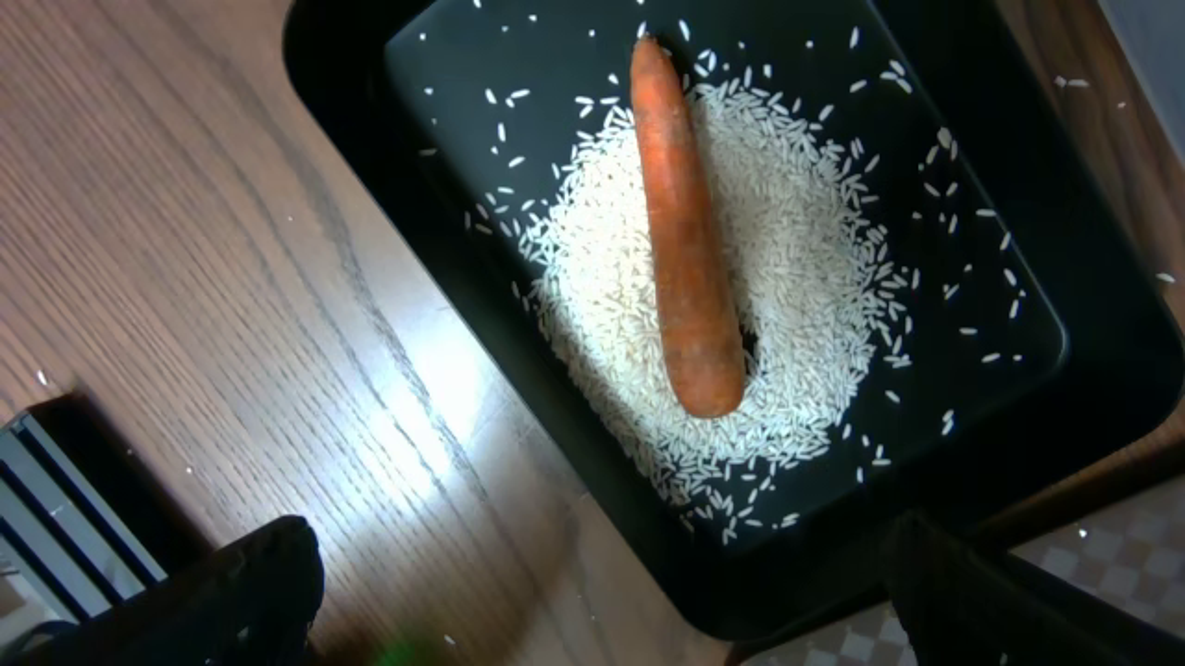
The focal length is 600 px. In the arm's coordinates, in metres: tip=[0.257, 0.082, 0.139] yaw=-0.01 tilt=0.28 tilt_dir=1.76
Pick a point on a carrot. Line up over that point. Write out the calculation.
Carrot: pixel (697, 313)
Spot straight below the gripper: (615, 351)
Offset right in the picture ≈ 0.028 m
Offset up in the picture ≈ 0.019 m
Picture right, in the arm's axes = (cos(yaw), sin(yaw)) = (cos(-0.01), sin(-0.01)) = (1.000, -0.010)
Picture up, in the arm's axes = (-sin(yaw), cos(yaw)) = (0.010, 1.000)
Move = offset right × picture right + offset up × picture up = 0.028 × (1.000, -0.010) + 0.019 × (0.010, 1.000) = (0.028, 0.019) m
New position = tip + move = (0.257, 0.082) + (0.028, 0.019) = (0.285, 0.101) m
Distance to move = √(0.028² + 0.019²) = 0.034 m
Lined up before the move (within 0.02 m)? 0.034 ≥ 0.02, so no
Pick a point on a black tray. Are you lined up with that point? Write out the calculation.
Black tray: pixel (1093, 333)
Spot straight below the gripper: (615, 351)
Offset right in the picture ≈ 0.171 m
Offset up in the picture ≈ 0.014 m
Picture right, in the arm's axes = (cos(yaw), sin(yaw)) = (cos(-0.01), sin(-0.01)) = (1.000, -0.010)
Picture up, in the arm's axes = (-sin(yaw), cos(yaw)) = (0.010, 1.000)
Move = offset right × picture right + offset up × picture up = 0.171 × (1.000, -0.010) + 0.014 × (0.010, 1.000) = (0.171, 0.012) m
New position = tip + move = (0.257, 0.082) + (0.171, 0.012) = (0.428, 0.094) m
Distance to move = √(0.171² + 0.012²) = 0.171 m
Lined up (within 0.02 m)? 0.171 ≥ 0.02, so no
